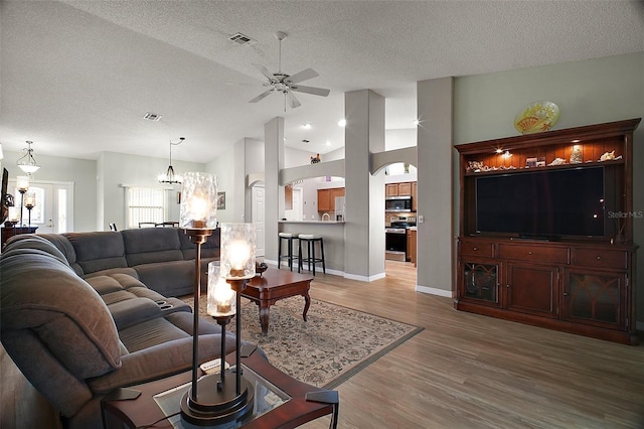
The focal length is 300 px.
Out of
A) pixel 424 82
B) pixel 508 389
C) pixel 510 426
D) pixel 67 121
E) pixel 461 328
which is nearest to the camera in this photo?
pixel 510 426

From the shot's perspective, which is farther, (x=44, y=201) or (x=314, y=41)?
(x=44, y=201)

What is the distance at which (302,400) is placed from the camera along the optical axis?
3.73ft

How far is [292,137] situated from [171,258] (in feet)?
16.3

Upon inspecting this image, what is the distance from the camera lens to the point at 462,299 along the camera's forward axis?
12.7ft

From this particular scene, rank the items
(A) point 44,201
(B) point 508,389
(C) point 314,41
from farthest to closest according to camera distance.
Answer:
(A) point 44,201 > (C) point 314,41 > (B) point 508,389

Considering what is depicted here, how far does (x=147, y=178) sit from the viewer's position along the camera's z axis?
9.19m

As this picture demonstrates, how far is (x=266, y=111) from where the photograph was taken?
6.73 meters

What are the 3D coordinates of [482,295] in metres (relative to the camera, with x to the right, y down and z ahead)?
(1.99, 1.00, 3.74)

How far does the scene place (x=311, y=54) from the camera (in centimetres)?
423

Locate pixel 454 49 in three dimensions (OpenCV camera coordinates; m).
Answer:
(1.65, -2.05, 3.77)

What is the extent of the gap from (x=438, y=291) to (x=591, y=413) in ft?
8.86

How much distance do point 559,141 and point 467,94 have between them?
5.12ft

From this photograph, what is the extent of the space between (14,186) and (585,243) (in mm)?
11502

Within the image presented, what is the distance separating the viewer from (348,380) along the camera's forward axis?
2316 millimetres

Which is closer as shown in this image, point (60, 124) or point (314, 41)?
point (314, 41)

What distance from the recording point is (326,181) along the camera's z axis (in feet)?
33.6

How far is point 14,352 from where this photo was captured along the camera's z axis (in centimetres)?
105

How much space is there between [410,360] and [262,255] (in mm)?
6558

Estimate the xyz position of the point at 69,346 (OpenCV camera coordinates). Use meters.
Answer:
(-0.94, 0.49, 1.12)

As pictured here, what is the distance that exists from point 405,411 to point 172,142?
8443 millimetres

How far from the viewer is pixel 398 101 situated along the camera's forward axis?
19.7 feet
